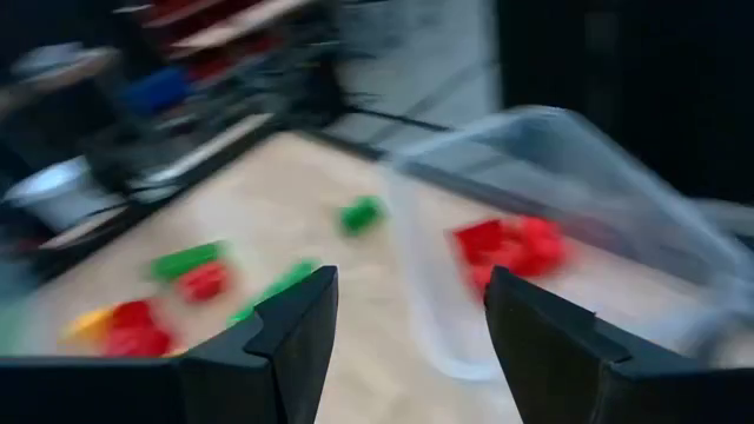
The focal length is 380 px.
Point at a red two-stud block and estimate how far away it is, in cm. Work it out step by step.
Position in the image: (203, 283)
Opposite edges: (197, 269), (211, 297)
Apparent span = √((211 − 197)² + (297 − 269)²) = 31 px
Actual span ≈ 4.5 cm
Distance = focal length × actual span / apparent span = 380 × 4.5 / 31 = 55.2 cm
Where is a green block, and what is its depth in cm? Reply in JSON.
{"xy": [169, 266], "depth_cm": 58.2}
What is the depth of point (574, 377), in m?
0.066
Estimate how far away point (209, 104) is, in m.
2.427
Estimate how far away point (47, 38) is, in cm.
323.0
